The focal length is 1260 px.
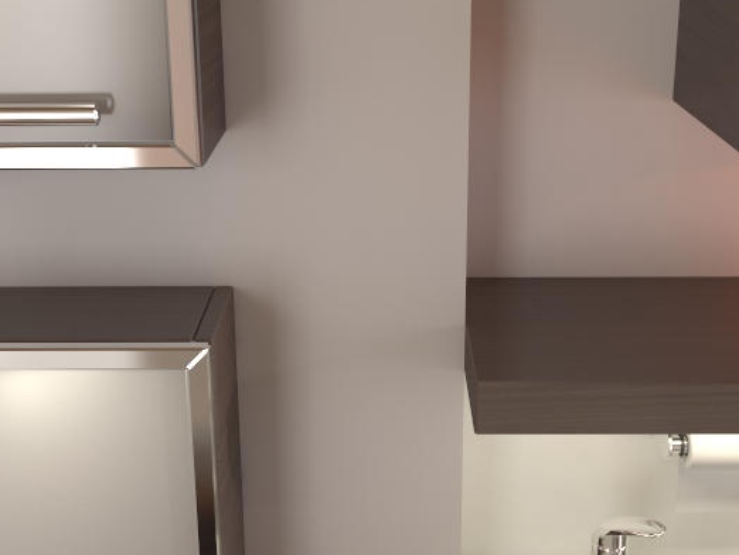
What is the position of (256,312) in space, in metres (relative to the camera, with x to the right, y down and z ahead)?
(-0.11, 0.03, 1.22)

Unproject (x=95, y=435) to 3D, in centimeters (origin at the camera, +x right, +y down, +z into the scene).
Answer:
(-24, 14, 109)

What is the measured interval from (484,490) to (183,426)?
479 mm

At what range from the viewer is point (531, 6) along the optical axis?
4.20 ft

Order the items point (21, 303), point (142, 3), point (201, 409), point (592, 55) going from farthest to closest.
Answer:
point (592, 55), point (21, 303), point (201, 409), point (142, 3)

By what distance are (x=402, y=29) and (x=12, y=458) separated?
517 millimetres

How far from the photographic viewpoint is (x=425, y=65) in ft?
3.77

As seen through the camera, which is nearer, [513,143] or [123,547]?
[123,547]

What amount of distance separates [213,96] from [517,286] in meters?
0.42

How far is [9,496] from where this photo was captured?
1.11m

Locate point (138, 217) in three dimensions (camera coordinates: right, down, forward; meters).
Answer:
(-0.22, -0.06, 1.20)

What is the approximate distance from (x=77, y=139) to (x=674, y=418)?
56 centimetres

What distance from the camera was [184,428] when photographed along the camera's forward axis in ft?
3.57

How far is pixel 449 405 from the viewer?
4.11 ft

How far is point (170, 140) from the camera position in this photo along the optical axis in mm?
1012

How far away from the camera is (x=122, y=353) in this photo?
1.06m

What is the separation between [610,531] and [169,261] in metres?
0.53

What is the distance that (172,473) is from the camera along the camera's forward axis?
110 cm

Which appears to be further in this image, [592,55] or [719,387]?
[592,55]

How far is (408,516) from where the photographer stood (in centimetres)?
129

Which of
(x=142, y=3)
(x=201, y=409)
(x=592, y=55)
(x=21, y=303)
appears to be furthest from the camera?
(x=592, y=55)

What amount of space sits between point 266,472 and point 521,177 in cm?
41

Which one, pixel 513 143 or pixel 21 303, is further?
pixel 513 143
